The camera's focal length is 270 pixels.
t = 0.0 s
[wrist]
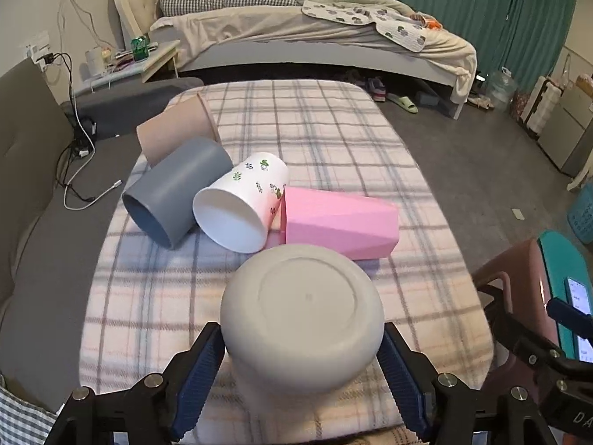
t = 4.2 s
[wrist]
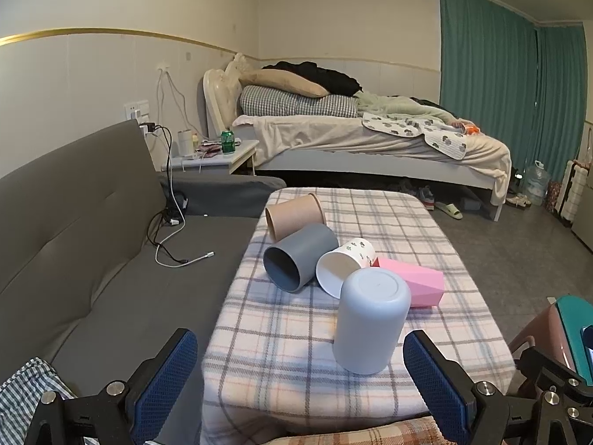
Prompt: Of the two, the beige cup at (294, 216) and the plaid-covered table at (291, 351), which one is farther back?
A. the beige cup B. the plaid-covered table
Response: A.

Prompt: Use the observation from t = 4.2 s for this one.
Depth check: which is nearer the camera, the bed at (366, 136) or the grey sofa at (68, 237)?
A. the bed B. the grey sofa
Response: B.

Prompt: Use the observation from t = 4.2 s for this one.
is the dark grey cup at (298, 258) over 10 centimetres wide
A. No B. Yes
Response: A.

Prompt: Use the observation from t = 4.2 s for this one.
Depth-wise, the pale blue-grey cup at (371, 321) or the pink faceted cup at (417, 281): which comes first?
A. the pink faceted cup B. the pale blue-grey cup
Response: B.

